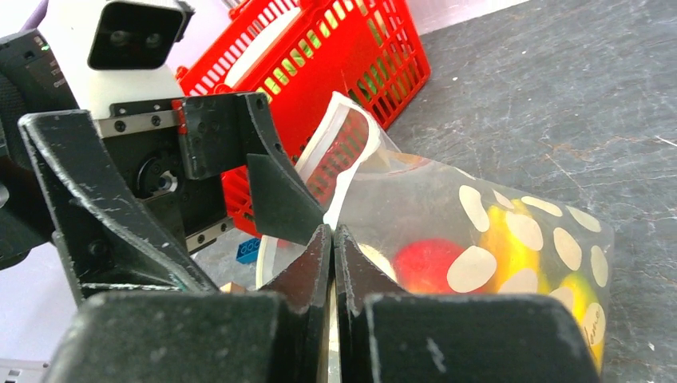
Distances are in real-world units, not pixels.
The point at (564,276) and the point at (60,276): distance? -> 0.781 meters
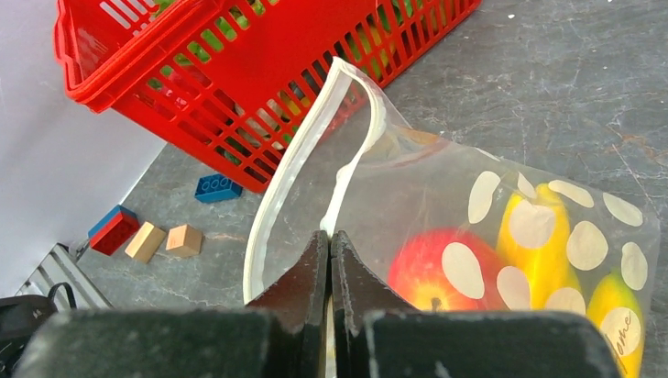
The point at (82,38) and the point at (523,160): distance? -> 0.472 meters
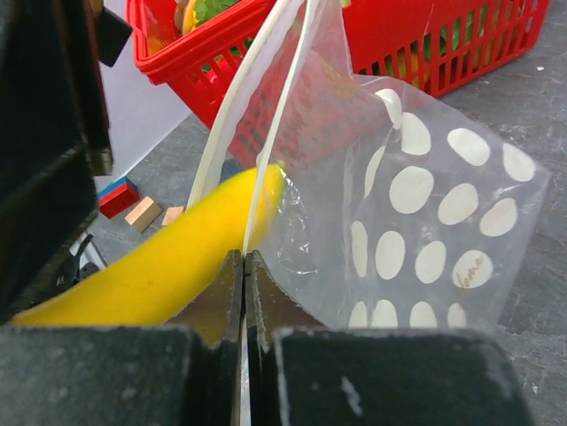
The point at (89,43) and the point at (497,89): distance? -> 0.499 meters
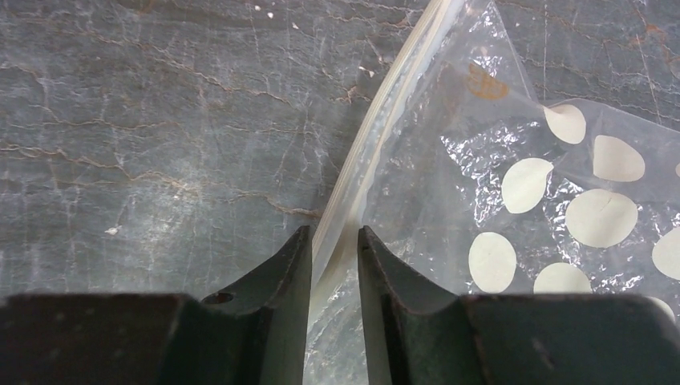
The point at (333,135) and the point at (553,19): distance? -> 0.161 meters
